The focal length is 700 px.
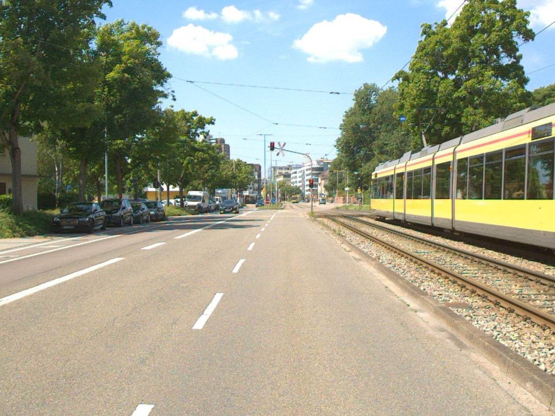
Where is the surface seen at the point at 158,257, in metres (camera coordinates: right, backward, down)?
(-2.98, -17.60, 1.19)

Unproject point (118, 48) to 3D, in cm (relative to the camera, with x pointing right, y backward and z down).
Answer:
(-1002, -4409, -963)

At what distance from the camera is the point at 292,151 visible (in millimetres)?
64260

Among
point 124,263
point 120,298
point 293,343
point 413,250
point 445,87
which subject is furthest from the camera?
point 445,87

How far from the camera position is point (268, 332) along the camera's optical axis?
7.91 metres

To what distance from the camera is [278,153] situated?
64.0 metres

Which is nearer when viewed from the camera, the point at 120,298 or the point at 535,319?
the point at 535,319

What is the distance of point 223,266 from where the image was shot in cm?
1547

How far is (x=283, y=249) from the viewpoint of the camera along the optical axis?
20208 millimetres

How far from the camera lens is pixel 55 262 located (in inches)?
682

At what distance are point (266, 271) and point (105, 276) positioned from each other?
3.24 meters

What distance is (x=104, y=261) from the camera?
16691 mm

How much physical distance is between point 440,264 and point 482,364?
9.76m

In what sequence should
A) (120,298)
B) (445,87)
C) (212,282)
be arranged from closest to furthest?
(120,298), (212,282), (445,87)

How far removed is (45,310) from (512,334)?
595cm

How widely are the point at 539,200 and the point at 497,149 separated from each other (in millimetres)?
3527

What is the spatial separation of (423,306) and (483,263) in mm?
6934

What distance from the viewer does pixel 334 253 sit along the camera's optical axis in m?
19.0

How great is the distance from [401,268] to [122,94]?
36785 millimetres

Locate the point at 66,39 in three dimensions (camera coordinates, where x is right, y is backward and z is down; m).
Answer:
(-10.27, -34.01, -7.79)

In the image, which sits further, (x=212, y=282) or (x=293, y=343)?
(x=212, y=282)

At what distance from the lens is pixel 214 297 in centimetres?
1054
